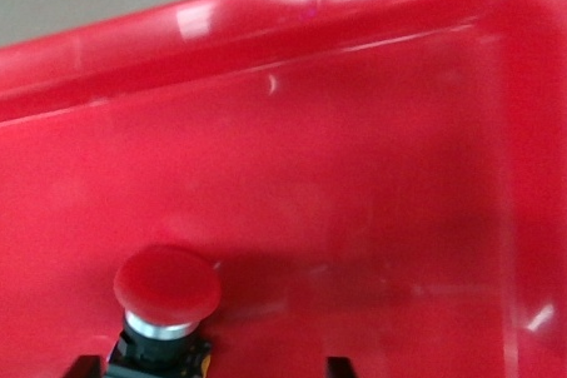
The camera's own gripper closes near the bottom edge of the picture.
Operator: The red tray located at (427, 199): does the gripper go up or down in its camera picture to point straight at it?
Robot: Up.
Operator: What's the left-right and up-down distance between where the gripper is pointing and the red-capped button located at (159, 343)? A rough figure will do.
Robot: Left 19 millimeters / up 9 millimeters.
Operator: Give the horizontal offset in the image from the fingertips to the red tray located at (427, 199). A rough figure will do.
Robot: Right 75 millimeters.
